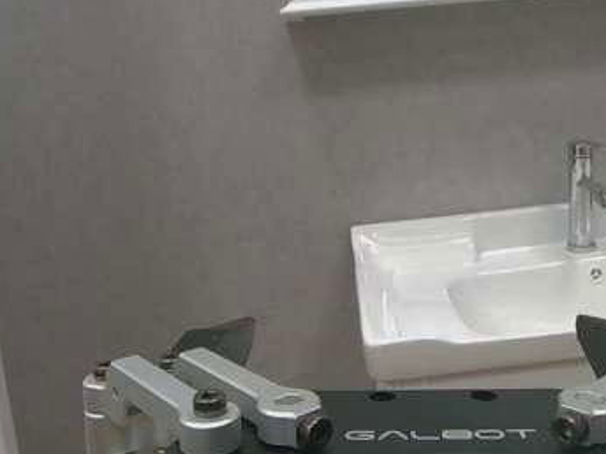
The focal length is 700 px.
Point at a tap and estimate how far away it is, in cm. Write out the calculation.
Position in the image: (587, 192)
Edge pixels: (591, 141), (591, 248)
Apparent span = 248 - 141 = 107 px
Physical span ~ 17.9 cm
Distance = focal length * physical span / apparent span = 700 * 17.9 / 107 = 117.1 cm
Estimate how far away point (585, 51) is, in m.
1.155
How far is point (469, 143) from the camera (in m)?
1.165
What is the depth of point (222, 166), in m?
1.141
